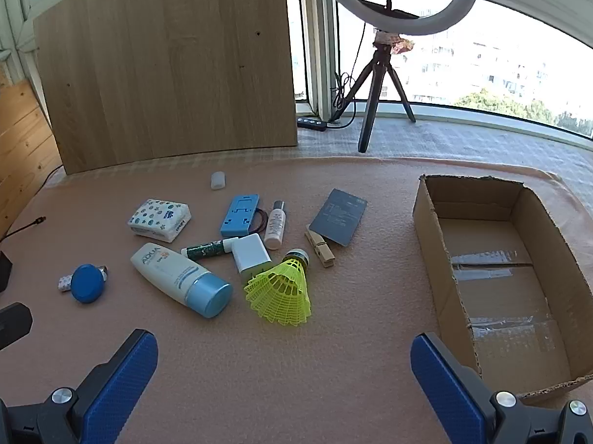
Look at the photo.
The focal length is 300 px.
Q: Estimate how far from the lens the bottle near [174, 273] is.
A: Approximately 30.1 cm
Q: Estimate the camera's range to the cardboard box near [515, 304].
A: Approximately 25.2 cm
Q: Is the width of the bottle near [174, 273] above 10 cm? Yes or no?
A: No
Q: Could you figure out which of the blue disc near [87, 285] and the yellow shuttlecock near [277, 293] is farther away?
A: The blue disc
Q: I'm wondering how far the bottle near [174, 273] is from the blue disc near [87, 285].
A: Approximately 12.9 cm
